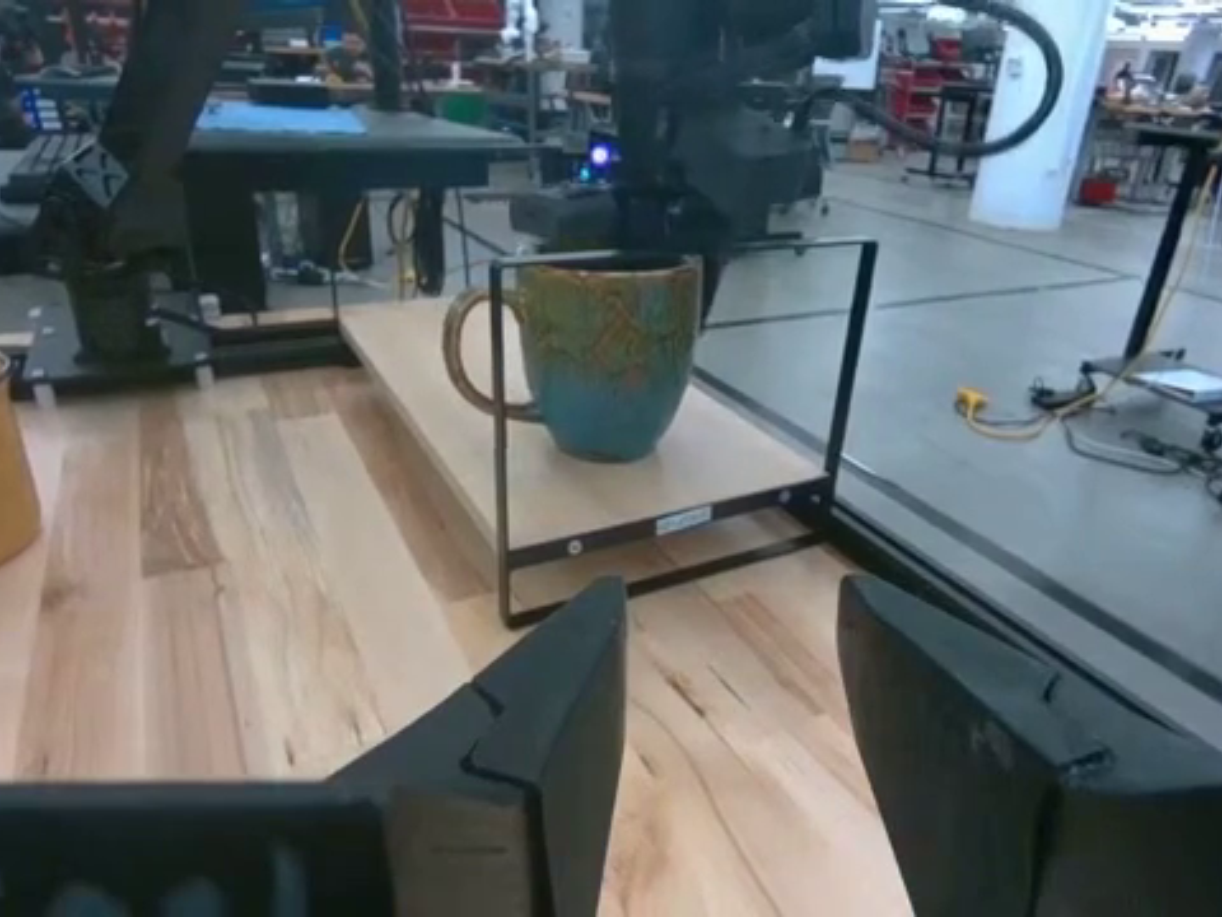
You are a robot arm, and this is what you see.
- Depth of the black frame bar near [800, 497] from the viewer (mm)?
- Approx. 483 mm
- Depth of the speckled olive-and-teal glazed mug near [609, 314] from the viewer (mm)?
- Approx. 420 mm
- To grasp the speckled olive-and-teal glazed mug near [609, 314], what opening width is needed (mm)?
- Approx. 90 mm
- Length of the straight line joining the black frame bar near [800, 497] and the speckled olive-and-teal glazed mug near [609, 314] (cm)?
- Approx. 15.7 cm
